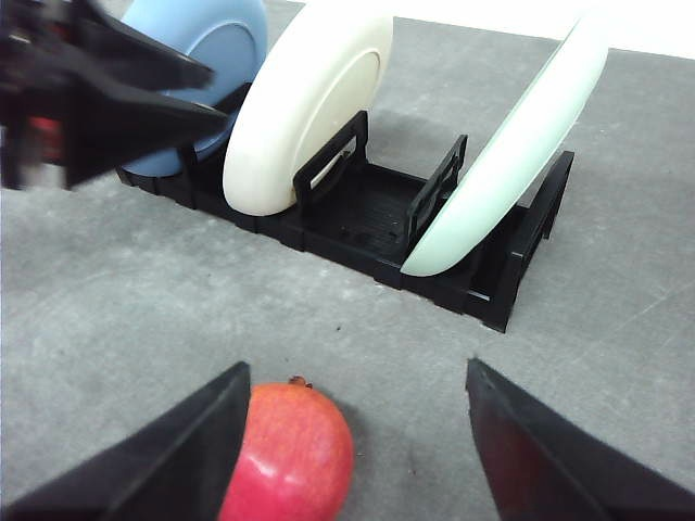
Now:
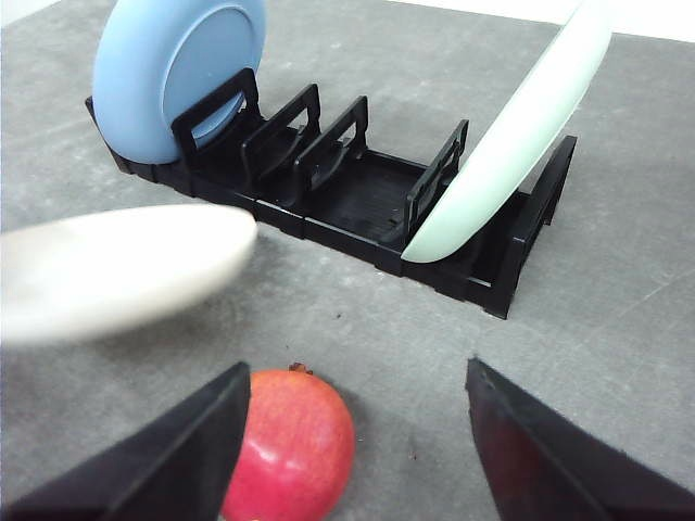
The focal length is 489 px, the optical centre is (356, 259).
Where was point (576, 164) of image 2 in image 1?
[574, 178]
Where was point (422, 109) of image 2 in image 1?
[422, 123]
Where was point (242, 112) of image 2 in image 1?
hidden
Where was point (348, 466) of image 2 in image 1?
[347, 480]
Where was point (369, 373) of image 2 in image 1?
[369, 387]
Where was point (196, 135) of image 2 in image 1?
[197, 148]
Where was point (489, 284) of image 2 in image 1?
[488, 298]
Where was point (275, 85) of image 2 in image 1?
hidden
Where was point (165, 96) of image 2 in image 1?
hidden
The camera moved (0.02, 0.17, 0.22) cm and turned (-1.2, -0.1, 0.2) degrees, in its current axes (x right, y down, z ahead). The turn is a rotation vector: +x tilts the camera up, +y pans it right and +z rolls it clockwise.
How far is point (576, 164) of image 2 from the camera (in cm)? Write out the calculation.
Match in image 1: (574, 178)
Lens distortion: small
Corrected for the turn = (574, 178) rotated by (1.2, 0.1, -0.2) degrees = (576, 167)
Shift in y = 167 − 164 = 3 px, too small to triangulate
Estimated depth ≈ 45.2 cm
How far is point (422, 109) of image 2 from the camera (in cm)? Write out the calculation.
Match in image 1: (422, 123)
Lens distortion: small
Corrected for the turn = (422, 123) rotated by (1.2, 0.1, -0.2) degrees = (423, 112)
Shift in y = 112 − 109 = 3 px, too small to triangulate
Estimated depth ≈ 53.0 cm
